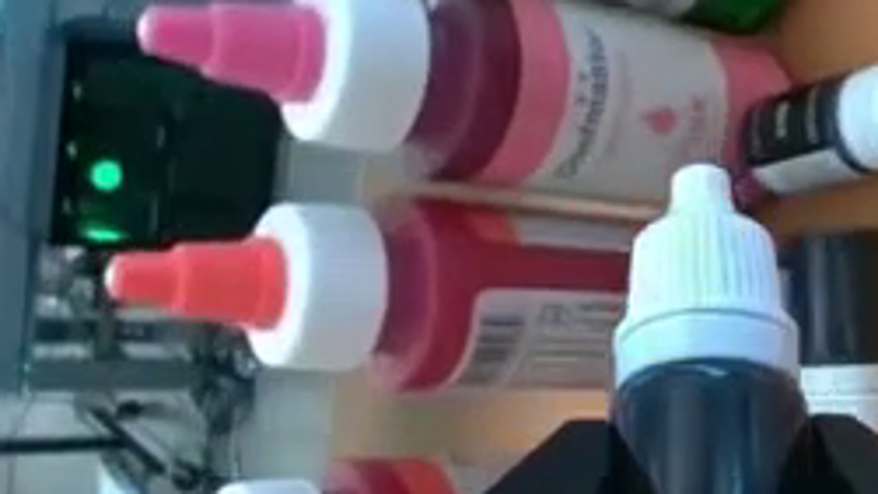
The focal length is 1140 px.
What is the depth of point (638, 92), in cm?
19.7
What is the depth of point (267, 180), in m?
2.596
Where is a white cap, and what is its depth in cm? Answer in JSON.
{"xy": [701, 264], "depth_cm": 10.5}
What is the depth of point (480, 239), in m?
0.189
